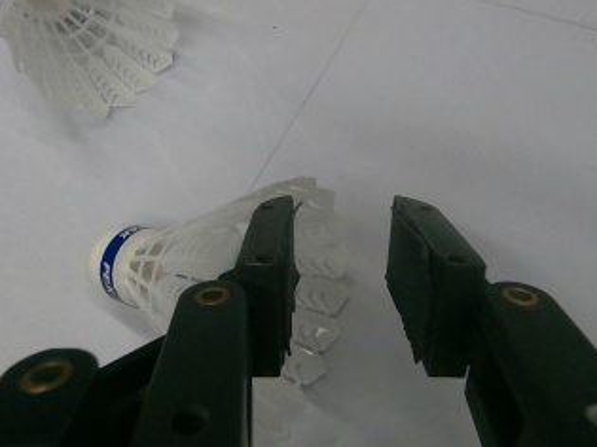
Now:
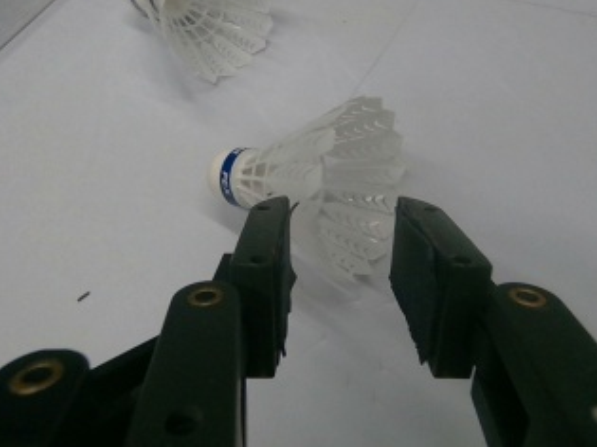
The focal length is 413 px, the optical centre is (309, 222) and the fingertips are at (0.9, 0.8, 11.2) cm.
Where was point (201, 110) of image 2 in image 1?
[91, 154]
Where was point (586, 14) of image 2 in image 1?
[579, 22]
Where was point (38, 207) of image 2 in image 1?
out of view
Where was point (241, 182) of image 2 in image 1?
[127, 278]
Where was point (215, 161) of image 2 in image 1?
[95, 248]
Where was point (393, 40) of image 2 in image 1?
[336, 55]
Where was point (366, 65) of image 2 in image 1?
[302, 91]
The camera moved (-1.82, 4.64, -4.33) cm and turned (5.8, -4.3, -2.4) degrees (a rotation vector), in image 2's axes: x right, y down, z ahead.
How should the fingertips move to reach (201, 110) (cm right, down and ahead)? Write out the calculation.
Match in image 1: (91, 154)
Lens distortion: small
Corrected for the turn = (91, 154) rotated by (-5.8, 4.3, 2.4) degrees = (134, 190)
Shift in y = 190 - 110 = 80 px
Pixels from centre = 190 - 222 = -32 px
Depth = (focal length × move down - pixels from centre × move ahead) / shift = (413 × 4.64 - (-32) × (-4.33)) / 80 = (1916.32 - 138.56) / 80 = 1777.76 / 80 = 22.2 cm
Right of the camera = (x - centre x) × depth / focal length = (201 - 309) × 22.2 / 413 = -5.8 cm
Down from the camera = (y - centre y) × depth / focal length = (110 - 222) × 22.2 / 413 = -6.0 cm
Offset = (right, down, depth) - fingertips = (-5.8, -6.0, 22.2) - (0.9, 0.8, 11.2) = (-6.7, -6.8, 11.0) cm
Between the fingers? no
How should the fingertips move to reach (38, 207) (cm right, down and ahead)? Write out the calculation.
Match in image 1: out of view, so can't triangulate
Depth ≈ 21.1 cm
Right of the camera ≈ -14.0 cm
Down from the camera ≈ -0.8 cm
Offset = (right, down, depth) - fingertips = (-14.0, -0.8, 21.1) - (0.9, 0.8, 11.2) = (-14.9, -1.6, 9.9) cm
Between the fingers? no
